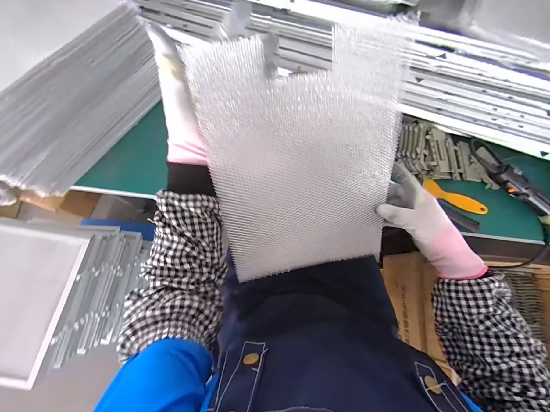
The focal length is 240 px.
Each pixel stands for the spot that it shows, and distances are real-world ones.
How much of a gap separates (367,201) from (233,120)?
0.782ft

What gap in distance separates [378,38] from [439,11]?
118 mm

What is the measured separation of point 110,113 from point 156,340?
38.6cm

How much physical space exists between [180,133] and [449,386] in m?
0.412

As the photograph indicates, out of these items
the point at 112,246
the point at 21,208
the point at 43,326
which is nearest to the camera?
the point at 43,326

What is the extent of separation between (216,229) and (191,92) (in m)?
0.172

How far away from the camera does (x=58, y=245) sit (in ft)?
1.568

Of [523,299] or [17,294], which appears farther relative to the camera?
[523,299]

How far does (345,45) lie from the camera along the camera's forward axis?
19.64 inches

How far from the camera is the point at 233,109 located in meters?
0.285

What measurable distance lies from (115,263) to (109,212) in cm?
66.0

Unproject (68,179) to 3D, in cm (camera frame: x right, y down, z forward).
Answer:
(-37.4, -4.9, 43.1)

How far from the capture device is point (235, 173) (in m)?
0.324

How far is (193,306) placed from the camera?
277 millimetres

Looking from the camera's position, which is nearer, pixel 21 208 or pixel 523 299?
pixel 523 299

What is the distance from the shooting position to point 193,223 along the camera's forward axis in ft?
1.013

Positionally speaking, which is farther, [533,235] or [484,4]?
[484,4]

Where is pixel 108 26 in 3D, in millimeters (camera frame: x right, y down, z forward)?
(-243, -262, 348)

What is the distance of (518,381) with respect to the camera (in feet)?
0.960

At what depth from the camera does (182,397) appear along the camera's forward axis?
206 millimetres

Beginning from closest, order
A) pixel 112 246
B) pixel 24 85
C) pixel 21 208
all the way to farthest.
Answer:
pixel 24 85 → pixel 112 246 → pixel 21 208

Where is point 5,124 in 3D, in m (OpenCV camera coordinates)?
(-0.354, -0.107, 0.312)

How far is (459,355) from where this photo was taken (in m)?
0.355
